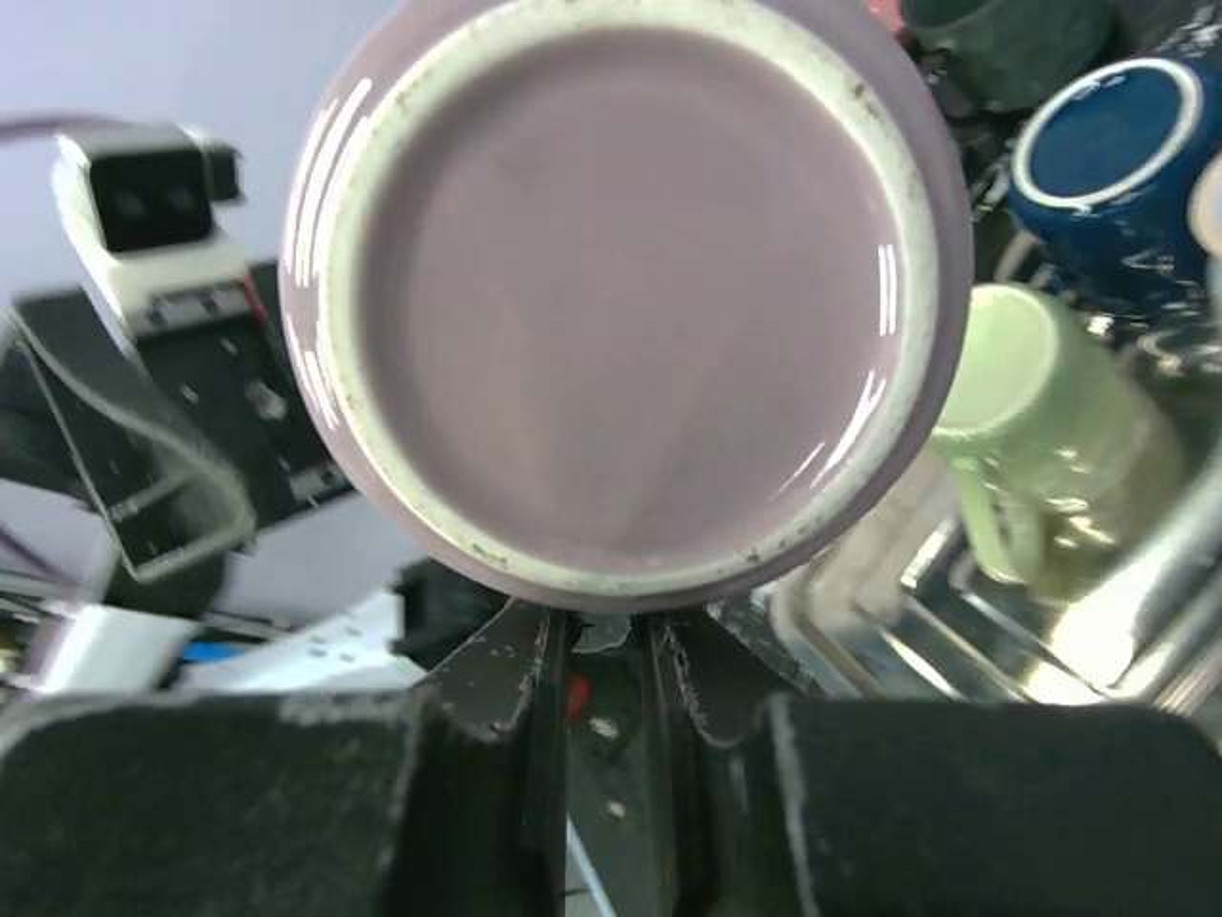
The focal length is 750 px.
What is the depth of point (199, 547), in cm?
23.8
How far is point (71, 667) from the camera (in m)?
0.416
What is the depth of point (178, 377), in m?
0.272
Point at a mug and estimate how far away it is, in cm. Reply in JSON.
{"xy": [1110, 161], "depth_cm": 31.2}
